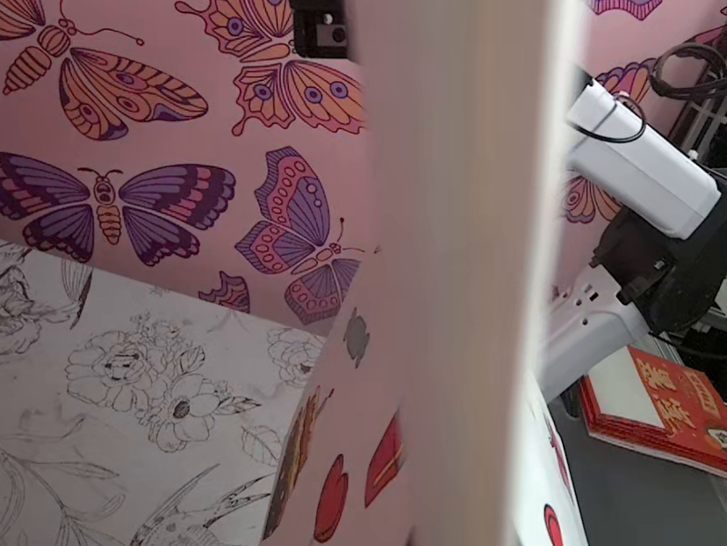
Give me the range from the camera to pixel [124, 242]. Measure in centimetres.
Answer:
About 83.3 cm.
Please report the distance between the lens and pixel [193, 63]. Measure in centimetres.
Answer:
That's 70.2 cm.
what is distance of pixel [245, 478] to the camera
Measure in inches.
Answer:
About 25.2 in from the camera.
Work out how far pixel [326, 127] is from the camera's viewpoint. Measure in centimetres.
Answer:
The depth is 72.1 cm.
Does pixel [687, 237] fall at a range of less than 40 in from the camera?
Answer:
Yes.
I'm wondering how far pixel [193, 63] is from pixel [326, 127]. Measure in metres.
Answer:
Approximately 0.162 m.
